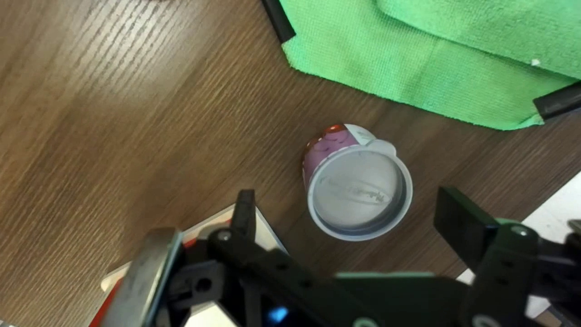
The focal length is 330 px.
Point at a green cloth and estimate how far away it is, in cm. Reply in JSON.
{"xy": [356, 47], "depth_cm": 22.5}
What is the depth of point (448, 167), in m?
0.27
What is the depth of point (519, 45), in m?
0.21
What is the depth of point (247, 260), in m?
0.10
